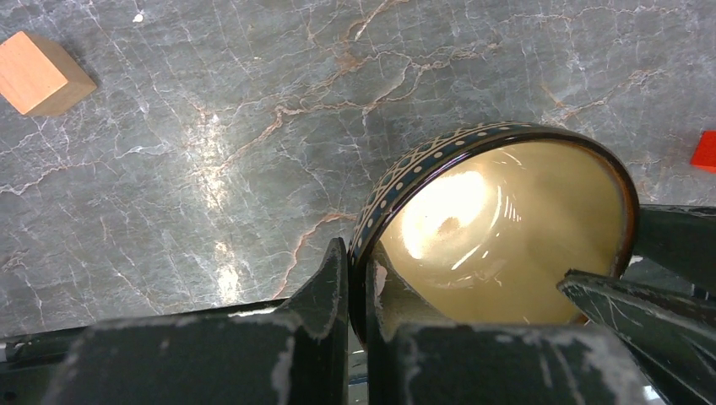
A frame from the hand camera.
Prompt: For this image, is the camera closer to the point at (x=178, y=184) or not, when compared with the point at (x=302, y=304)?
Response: no

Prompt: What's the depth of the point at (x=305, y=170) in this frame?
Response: approximately 20.9 centimeters

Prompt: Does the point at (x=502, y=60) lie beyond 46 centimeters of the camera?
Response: no

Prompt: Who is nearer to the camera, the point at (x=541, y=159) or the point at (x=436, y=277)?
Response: the point at (x=541, y=159)

